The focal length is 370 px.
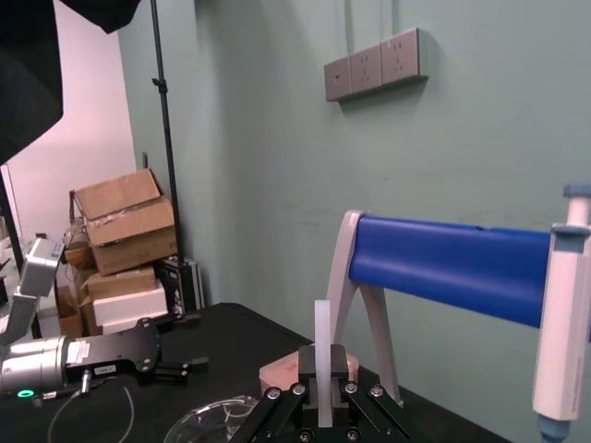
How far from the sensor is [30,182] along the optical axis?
2213mm

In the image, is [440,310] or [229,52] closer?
[440,310]

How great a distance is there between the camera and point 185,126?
170.5 centimetres

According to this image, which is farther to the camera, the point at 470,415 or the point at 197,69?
the point at 197,69

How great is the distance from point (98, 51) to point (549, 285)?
9.170 ft

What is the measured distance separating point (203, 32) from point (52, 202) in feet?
5.255

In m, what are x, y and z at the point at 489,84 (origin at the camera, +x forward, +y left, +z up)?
(0.623, -0.329, 0.247)

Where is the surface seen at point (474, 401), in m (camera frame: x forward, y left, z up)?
(0.734, -0.356, -0.356)

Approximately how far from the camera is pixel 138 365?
1.311 ft

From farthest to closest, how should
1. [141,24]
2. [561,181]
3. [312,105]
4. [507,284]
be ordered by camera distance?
[141,24], [312,105], [561,181], [507,284]

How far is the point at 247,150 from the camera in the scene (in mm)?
1295

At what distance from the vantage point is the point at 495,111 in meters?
0.623

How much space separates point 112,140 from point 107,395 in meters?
2.268

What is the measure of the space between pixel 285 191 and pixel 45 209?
1927mm

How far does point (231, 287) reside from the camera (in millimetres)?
1584

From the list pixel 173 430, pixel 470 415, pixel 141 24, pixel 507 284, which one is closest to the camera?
pixel 507 284

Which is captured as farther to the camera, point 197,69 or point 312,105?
point 197,69

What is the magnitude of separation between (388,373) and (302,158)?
0.719 m

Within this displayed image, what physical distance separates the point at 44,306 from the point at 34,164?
147.5 centimetres

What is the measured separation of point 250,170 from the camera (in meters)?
1.293

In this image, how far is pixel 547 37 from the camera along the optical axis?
21.61 inches

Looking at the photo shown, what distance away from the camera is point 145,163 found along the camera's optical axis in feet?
7.688

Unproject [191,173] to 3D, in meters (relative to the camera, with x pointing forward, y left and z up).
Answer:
(1.733, 0.513, 0.259)
